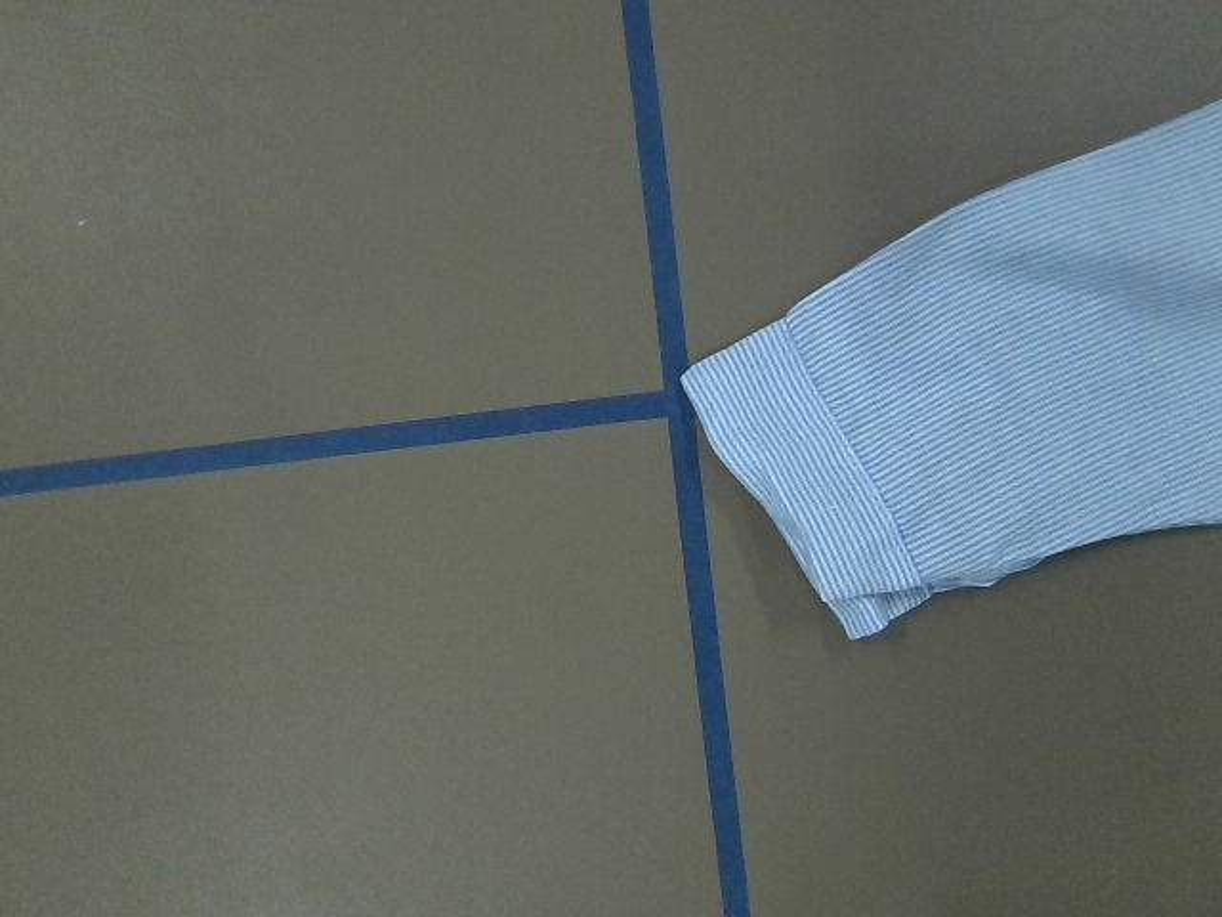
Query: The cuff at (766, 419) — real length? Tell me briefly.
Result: close to 0.114m
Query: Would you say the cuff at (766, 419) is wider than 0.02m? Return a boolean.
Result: True
